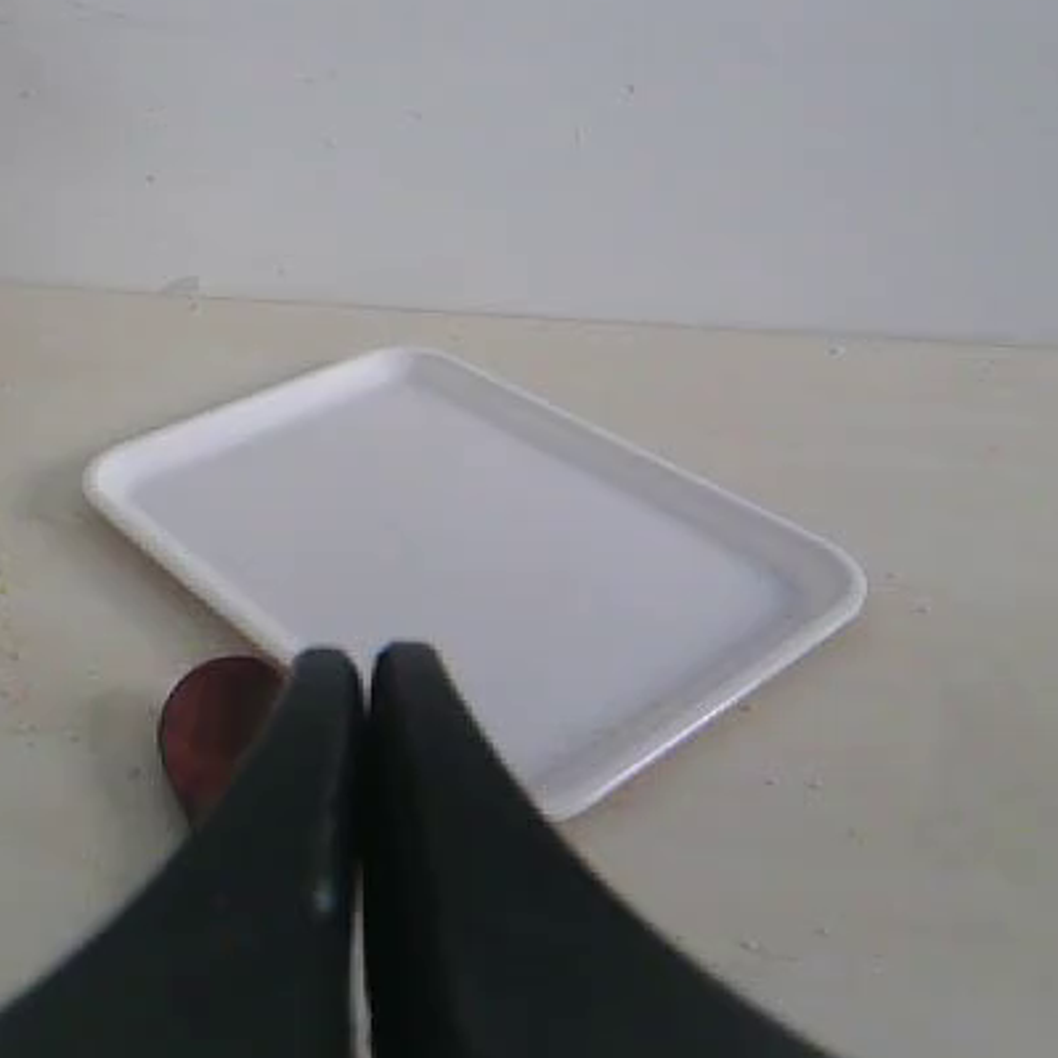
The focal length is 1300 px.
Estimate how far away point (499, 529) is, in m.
0.513
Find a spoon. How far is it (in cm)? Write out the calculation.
Location: (224, 698)
Edge pixels: (171, 786), (249, 656)
Span in the image = sqrt((249 - 171)^2 + (786 - 656)^2) = 152 px
True span ≈ 4.5 cm
Depth = focal length * true span / span in the image = 1300 * 4.5 / 152 = 38.5 cm
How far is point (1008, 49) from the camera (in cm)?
58.9
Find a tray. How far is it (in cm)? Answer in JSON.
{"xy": [393, 497], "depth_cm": 53.1}
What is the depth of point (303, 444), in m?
0.570
